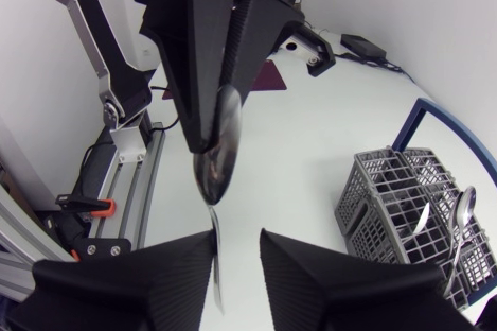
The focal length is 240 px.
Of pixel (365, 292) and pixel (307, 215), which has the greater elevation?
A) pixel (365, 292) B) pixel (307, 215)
A) pixel (365, 292)
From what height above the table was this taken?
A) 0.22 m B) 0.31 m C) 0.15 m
B) 0.31 m
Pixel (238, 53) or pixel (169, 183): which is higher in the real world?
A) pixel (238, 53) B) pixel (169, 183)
A) pixel (238, 53)
